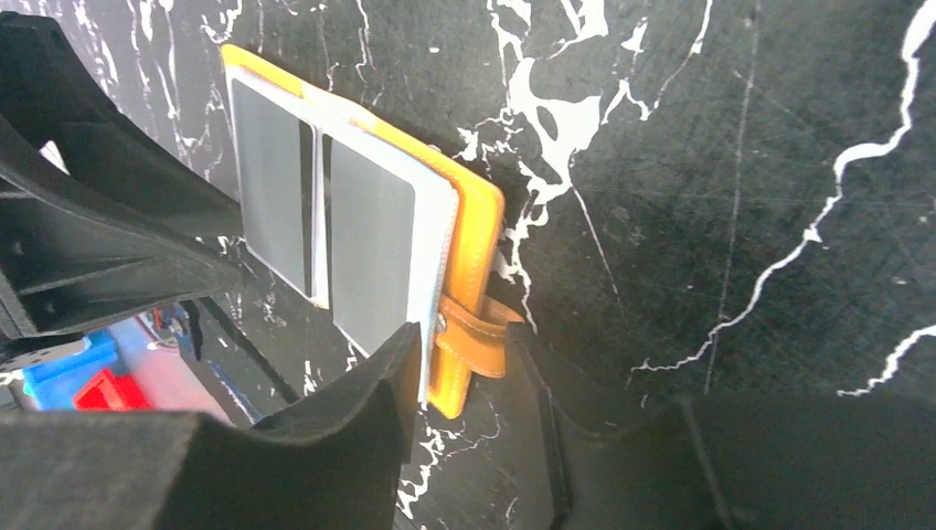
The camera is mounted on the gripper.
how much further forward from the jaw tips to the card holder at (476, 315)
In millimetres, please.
7 mm
